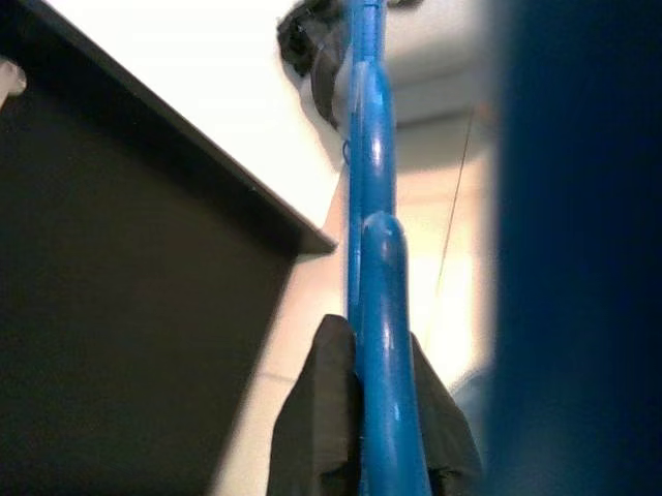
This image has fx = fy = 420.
How far into the scene is the spot at <421, 466>, counting from the camera?
Answer: That's 6.2 cm.
The spot at <380, 327> — depth?
Answer: The camera is 7.3 cm from the spot at <380, 327>.
how far away is the spot at <317, 199> from the camera in this shot
Answer: Close to 109.7 cm.
depth of the spot at <400, 374>
Answer: The spot at <400, 374> sits about 6.8 cm away.
distance from camera to the spot at <427, 403>?
Answer: The spot at <427, 403> sits about 6.9 cm away.
From the camera's point of view, is the spot at <296, 164> or the spot at <328, 341> farther away?
Answer: Looks like the spot at <296, 164>.
Compute the norm of the vector from the spot at <296, 164> to the spot at <427, 403>.
Answer: Straight line: 100.8 cm.
